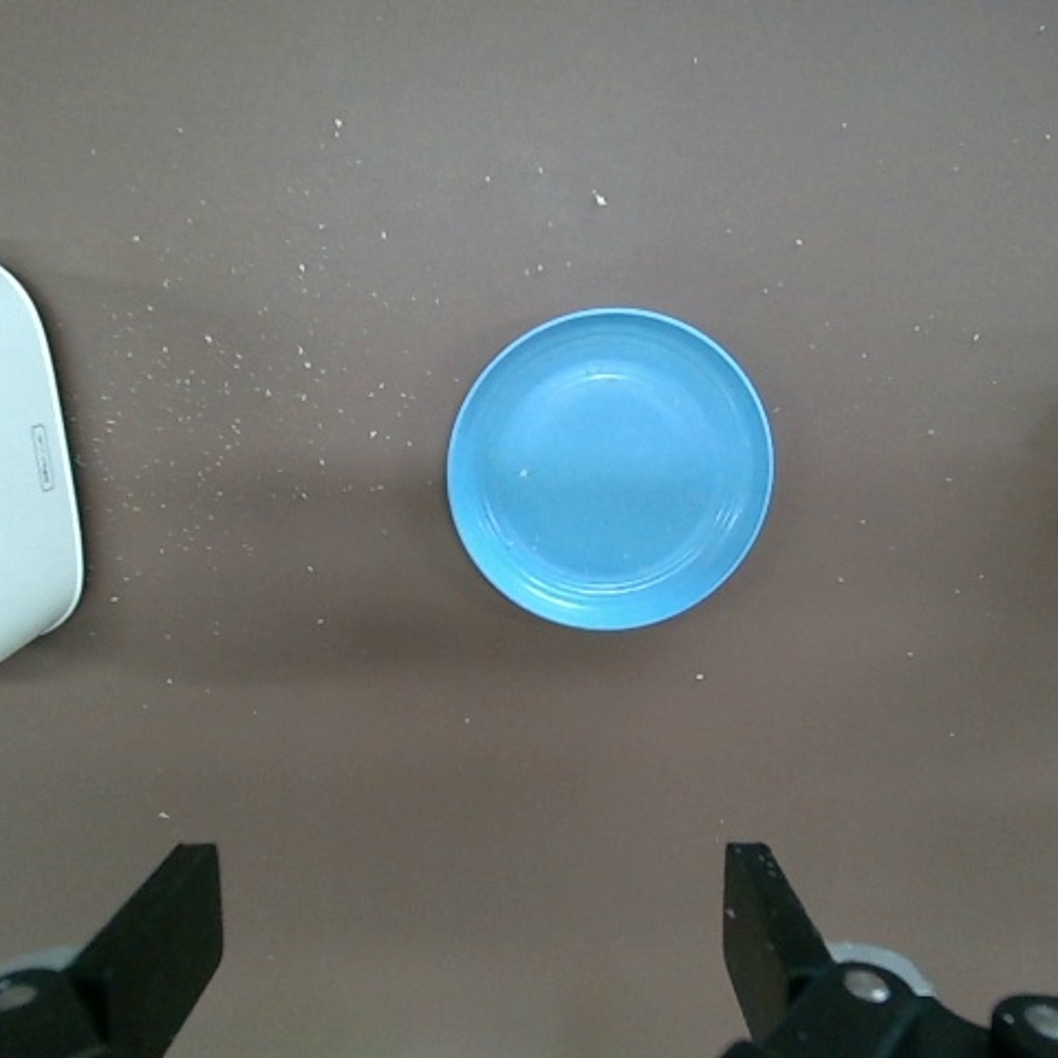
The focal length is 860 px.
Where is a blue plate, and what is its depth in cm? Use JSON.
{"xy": [613, 439], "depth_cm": 52.8}
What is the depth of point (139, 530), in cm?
53.4
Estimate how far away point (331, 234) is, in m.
0.497
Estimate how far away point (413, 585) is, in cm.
55.5
